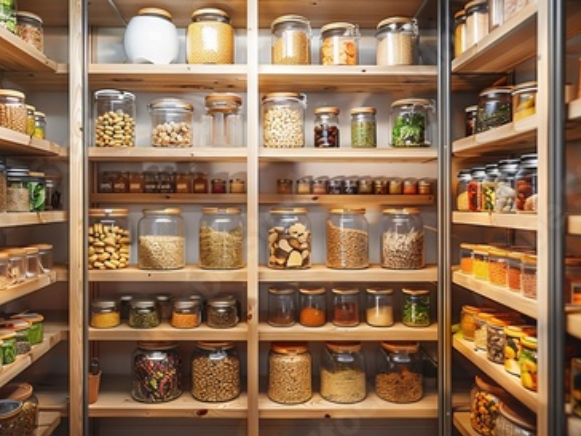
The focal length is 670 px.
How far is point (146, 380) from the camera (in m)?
2.229
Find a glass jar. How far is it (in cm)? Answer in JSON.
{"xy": [399, 372], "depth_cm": 224.7}
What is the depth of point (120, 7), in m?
2.284
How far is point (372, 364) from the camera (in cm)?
229.3
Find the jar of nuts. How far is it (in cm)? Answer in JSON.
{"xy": [114, 118], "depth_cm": 221.2}
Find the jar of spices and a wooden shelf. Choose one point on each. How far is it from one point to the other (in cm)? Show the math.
Jar of spices: pixel (289, 372), depth ≈ 222.3 cm
Wooden shelf: pixel (345, 332), depth ≈ 221.6 cm
Difference across the image ≈ 22.9 cm
Depth difference = 222.3 - 221.6 = 0.7 cm
Straight-line distance = sqrt(difference across the image^2 + depth difference^2) = sqrt(22.9^2 + 0.7^2) = 22.9 cm
